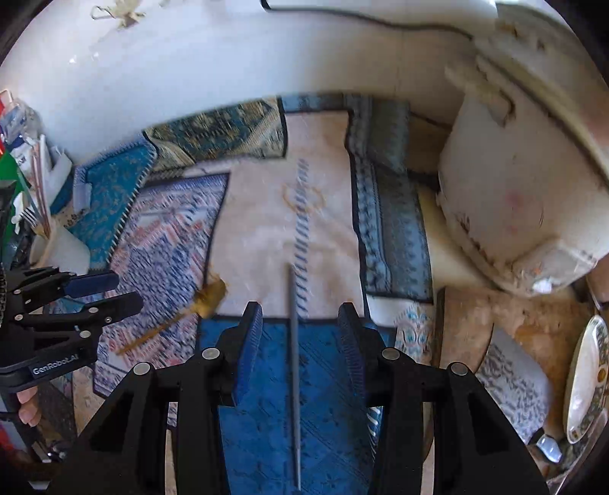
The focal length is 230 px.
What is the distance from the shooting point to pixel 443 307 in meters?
0.19

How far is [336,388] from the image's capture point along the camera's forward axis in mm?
186

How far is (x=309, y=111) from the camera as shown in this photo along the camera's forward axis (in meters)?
0.29

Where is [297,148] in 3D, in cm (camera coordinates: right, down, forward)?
(-0.1, -15.1, 32.0)

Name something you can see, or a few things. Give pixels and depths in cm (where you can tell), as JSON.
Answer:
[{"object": "cream mat", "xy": [266, 235], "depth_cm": 25.9}, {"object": "patterned plate", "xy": [586, 380]}, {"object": "fork", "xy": [28, 217]}, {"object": "blue mat", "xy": [266, 400], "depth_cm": 18.6}, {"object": "white holder", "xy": [62, 247]}, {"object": "gold spoon", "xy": [207, 300], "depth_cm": 21.9}]

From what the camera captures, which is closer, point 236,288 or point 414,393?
point 414,393

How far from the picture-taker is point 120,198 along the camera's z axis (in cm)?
32.2

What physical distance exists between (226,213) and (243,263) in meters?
0.07

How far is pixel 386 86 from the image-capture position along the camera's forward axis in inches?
9.53

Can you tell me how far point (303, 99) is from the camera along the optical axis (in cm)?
27.4

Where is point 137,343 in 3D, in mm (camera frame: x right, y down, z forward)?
(-189, 109, 215)

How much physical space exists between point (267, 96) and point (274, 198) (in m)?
0.15

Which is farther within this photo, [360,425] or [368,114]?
[368,114]

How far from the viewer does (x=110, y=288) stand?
0.17 m

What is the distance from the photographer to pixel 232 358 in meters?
0.08

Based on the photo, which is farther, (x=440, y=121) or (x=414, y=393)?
(x=440, y=121)

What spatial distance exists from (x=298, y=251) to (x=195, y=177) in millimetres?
199

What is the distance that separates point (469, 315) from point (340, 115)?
11.66 inches
